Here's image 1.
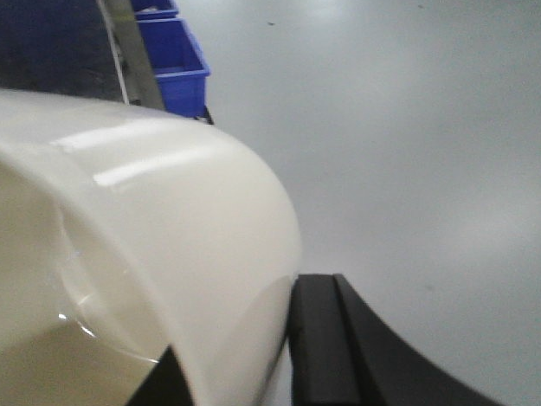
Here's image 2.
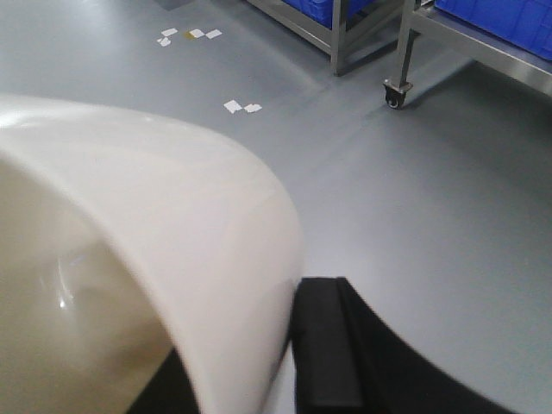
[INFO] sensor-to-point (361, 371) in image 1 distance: 0.08 meters
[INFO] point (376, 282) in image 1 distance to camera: 1.25 meters
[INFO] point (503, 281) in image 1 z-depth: 1.25 meters
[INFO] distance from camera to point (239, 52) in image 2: 1.84 meters
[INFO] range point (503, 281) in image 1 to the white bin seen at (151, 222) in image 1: 1.37 meters
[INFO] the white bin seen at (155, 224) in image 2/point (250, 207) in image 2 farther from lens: point (250, 207) in image 2
